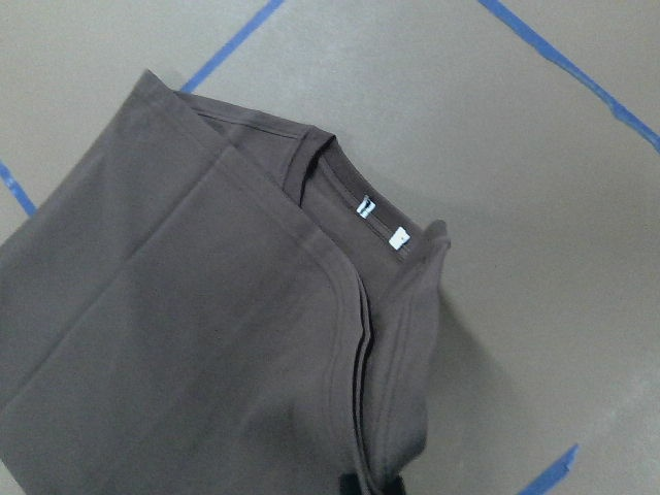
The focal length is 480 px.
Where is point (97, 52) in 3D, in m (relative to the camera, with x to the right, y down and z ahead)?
(-0.223, -0.185, 0.453)

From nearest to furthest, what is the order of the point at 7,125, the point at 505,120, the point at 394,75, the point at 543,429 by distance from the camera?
the point at 543,429 → the point at 505,120 → the point at 394,75 → the point at 7,125

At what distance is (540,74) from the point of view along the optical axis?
355mm

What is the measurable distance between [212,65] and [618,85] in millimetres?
323

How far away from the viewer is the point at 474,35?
0.372m

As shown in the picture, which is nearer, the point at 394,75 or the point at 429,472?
the point at 429,472

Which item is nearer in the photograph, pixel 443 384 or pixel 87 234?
pixel 443 384

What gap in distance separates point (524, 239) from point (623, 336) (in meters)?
0.088

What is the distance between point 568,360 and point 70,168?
438 millimetres

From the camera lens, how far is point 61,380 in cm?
36.7

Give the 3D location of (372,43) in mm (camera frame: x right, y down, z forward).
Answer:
(34, -166, 391)

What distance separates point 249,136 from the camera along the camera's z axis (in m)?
0.388

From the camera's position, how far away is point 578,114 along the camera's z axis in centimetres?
34.4

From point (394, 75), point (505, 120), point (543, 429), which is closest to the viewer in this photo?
point (543, 429)

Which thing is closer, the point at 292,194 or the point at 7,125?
the point at 292,194

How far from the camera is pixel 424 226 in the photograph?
35.5 cm

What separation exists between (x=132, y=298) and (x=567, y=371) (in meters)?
0.318

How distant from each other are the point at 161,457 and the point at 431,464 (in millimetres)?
192

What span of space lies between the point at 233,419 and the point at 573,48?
14.46 inches

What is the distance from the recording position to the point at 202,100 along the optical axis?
0.410 m

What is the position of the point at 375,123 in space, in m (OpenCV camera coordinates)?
(0.035, -0.097, 0.378)

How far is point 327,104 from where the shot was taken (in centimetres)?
39.1

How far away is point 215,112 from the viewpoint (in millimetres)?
403
